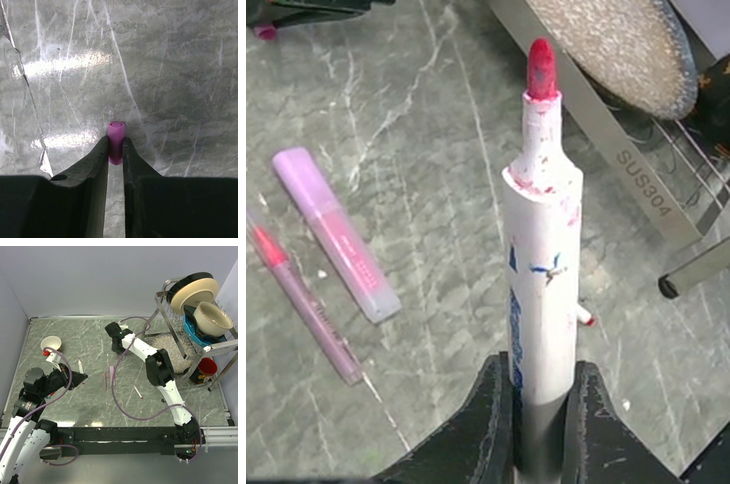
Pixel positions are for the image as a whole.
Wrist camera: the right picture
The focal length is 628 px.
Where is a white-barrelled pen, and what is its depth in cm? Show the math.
Location: (542, 246)
Edges: (509, 289), (578, 286)
Span in the image = √((578 − 509)² + (289 − 286)²) = 69 px
Actual span ≈ 1.1 cm
Depth = focal length × actual span ÷ span in the image = 628 × 1.1 ÷ 69 = 10.0 cm
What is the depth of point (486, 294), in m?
0.449
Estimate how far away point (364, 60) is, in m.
0.460
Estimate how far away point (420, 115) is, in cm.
47.3
